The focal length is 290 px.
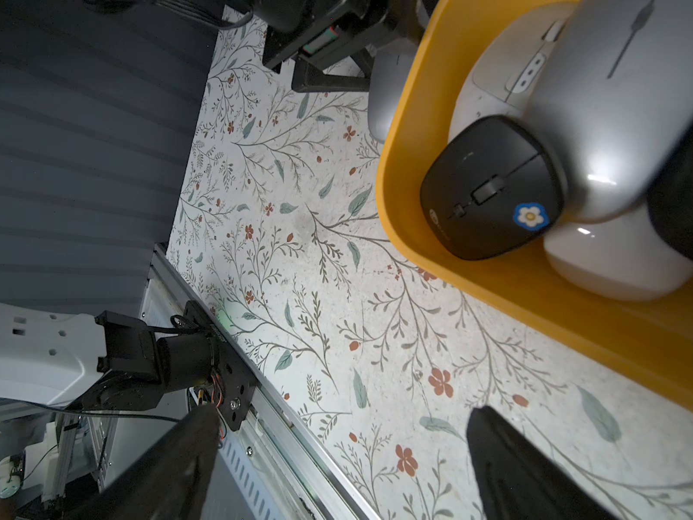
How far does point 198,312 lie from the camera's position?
0.431 meters

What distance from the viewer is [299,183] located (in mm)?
322

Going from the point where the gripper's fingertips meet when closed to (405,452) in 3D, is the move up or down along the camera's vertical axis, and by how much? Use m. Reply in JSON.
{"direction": "down", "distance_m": 0.085}

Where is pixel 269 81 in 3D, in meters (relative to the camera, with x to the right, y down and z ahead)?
(-0.102, -0.219, 0.377)

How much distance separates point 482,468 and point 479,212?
96 mm

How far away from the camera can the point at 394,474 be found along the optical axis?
0.225 m

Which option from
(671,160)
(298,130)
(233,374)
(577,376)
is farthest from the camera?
(233,374)

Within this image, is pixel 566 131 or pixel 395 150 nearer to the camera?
pixel 566 131

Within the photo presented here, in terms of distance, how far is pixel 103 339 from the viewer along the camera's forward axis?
0.973 feet

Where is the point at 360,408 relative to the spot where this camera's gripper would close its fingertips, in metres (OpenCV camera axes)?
(0.011, 0.068, 0.153)

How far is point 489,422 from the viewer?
0.089 meters

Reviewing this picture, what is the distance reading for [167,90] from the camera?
1.652 feet

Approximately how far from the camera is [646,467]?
0.143 meters

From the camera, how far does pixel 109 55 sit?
0.439 metres

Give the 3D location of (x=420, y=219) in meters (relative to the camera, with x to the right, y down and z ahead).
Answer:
(0.049, -0.025, 0.192)

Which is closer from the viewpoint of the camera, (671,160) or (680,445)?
(671,160)

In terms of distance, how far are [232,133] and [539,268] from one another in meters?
0.419

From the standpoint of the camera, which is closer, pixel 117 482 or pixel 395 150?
pixel 117 482

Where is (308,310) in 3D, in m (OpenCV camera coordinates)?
(-0.039, 0.048, 0.297)

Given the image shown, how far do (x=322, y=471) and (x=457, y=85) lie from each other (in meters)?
0.311

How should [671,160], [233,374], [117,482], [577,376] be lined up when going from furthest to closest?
[233,374] → [577,376] → [671,160] → [117,482]

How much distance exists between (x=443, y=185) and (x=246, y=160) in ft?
1.053

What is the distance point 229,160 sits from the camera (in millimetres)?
423

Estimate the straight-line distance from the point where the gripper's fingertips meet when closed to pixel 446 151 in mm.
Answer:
122

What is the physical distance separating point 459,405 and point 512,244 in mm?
117

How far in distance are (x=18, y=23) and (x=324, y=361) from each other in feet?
1.838

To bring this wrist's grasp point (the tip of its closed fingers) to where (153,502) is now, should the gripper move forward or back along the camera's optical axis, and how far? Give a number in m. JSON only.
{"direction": "back", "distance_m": 0.029}
